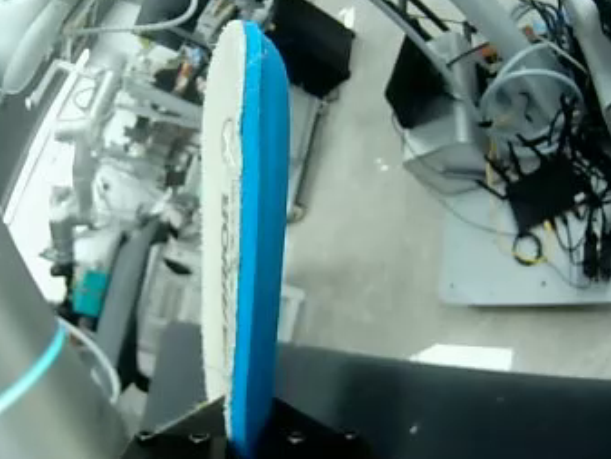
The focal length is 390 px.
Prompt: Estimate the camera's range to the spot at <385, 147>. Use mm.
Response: 1611 millimetres.

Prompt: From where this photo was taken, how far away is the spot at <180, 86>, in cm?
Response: 220.5 centimetres.

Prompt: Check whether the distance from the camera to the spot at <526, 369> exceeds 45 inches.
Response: Nope.

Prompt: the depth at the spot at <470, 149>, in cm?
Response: 87.3 centimetres.

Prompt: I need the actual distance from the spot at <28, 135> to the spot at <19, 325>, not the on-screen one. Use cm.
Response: 552.2 centimetres.

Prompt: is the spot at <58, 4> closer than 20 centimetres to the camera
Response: Nope.

